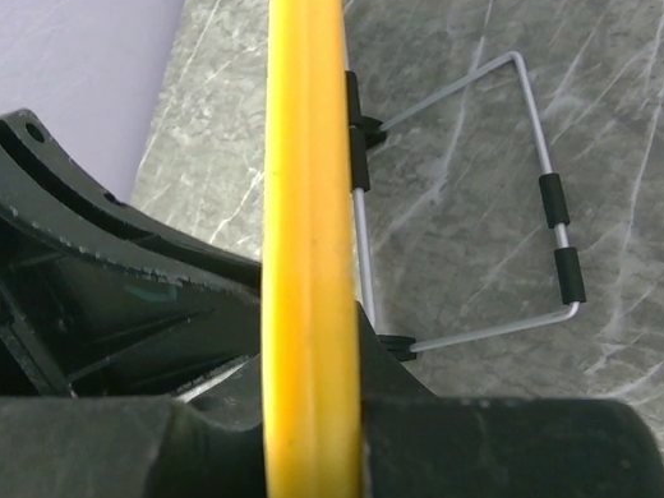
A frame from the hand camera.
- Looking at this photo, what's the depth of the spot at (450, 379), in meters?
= 0.285
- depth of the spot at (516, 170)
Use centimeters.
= 27.0
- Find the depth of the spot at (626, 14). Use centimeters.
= 23.7
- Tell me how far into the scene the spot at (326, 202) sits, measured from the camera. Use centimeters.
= 6.1
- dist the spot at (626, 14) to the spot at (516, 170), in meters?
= 0.090
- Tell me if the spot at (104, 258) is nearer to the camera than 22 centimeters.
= Yes
